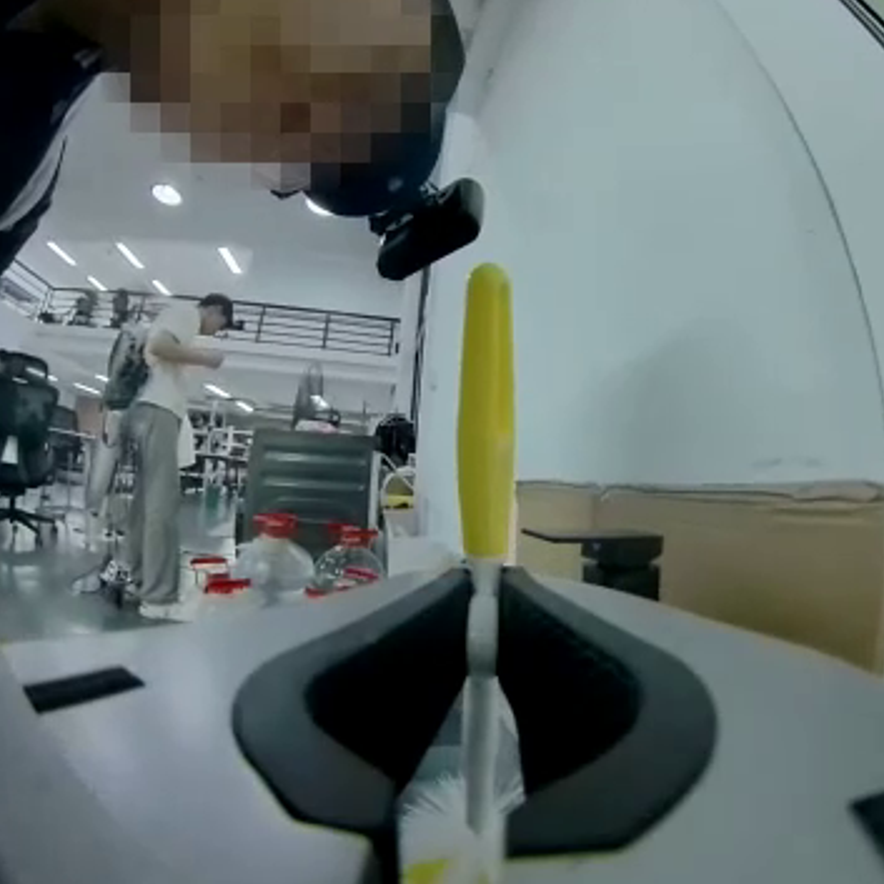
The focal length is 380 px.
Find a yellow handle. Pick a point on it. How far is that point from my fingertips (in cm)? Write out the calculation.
Where the fingertips would meet: at (467, 566), depth ≈ 10.7 cm
Yellow handle: at (484, 359), depth ≈ 11.1 cm
Forward = object depth - fingertip depth = 11.1 - 10.7 = 0.4 cm
Right of the fingertips ≈ 0.5 cm
Down from the fingertips ≈ -6.2 cm
Total distance = √(forward² + right² + down²) = √(0.4² + 0.5² + (-6.2)²) = 6.2 cm
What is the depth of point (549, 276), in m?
0.72
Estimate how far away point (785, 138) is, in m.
0.24
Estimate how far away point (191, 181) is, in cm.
483.4
